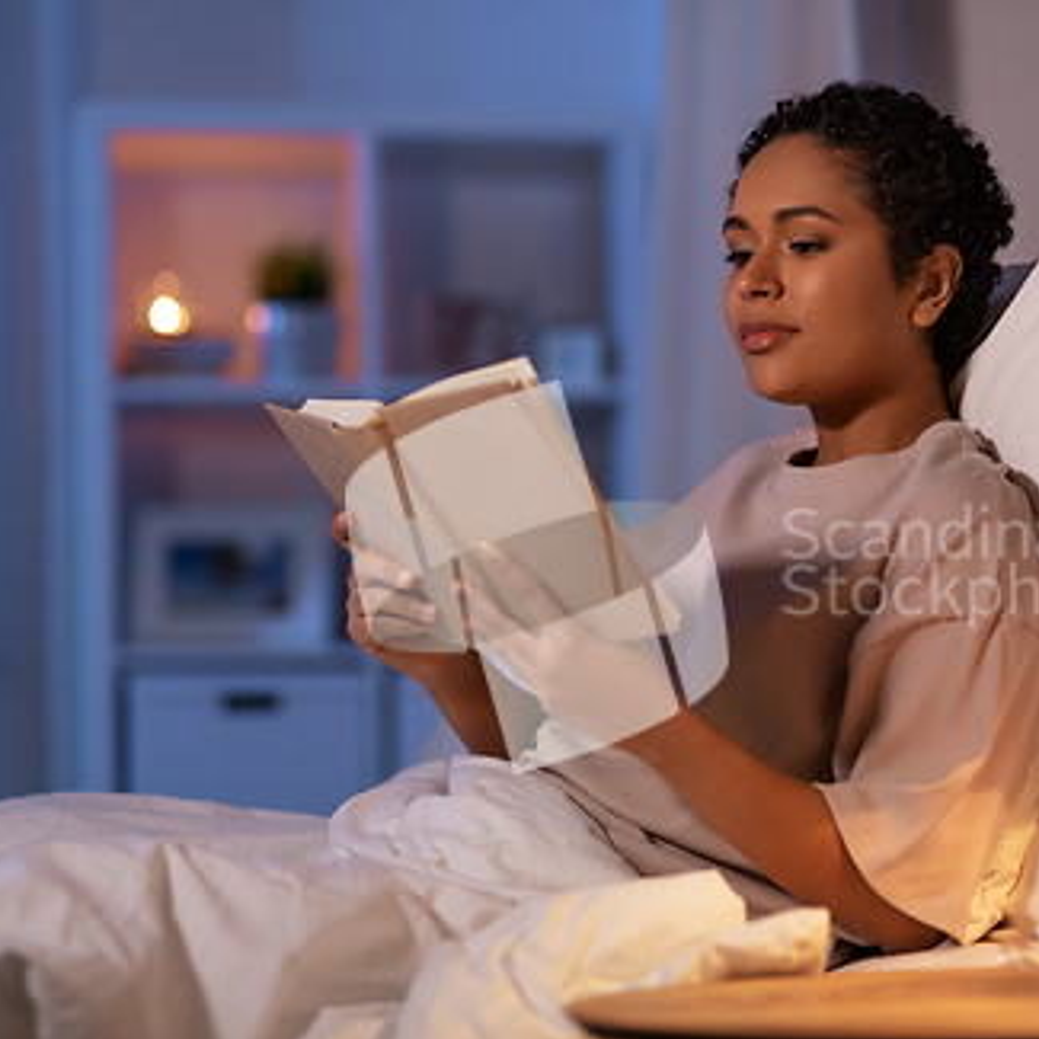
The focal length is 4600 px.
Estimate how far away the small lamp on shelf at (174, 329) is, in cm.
581.8
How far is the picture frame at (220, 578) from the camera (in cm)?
585.3
